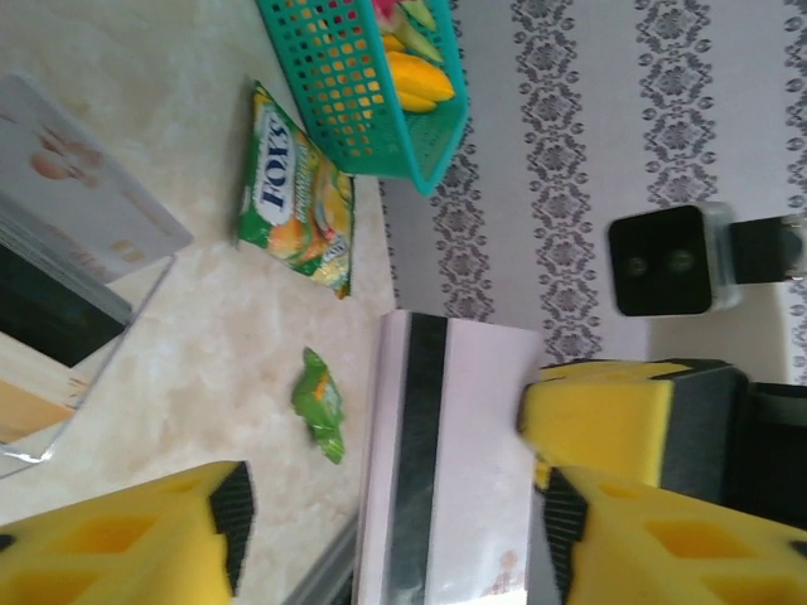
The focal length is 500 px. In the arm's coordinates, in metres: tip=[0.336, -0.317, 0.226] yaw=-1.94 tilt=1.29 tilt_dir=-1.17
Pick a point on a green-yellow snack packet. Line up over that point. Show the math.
Green-yellow snack packet: pixel (296, 208)
Going straight down, the gripper lands: left of the image
Gap right in the image ≈ 0.205 m
Gap up in the image ≈ 0.185 m
Image right, in the arm's axes = (cos(yaw), sin(yaw)) = (cos(-1.94), sin(-1.94)) = (-0.361, -0.933)
Image up, in the arm's axes = (-sin(yaw), cos(yaw)) = (0.933, -0.361)
Move = gap right × image right + gap up × image up = 0.205 × (-0.361, -0.933) + 0.185 × (0.933, -0.361) = (0.099, -0.258) m
Target = tip + move = (0.336, -0.317) + (0.099, -0.258) = (0.435, -0.575) m
Distance to move = √(0.099² + (-0.258)²) = 0.276 m
Lined up before the move (within 0.02 m)? 0.276 ≥ 0.02, so no
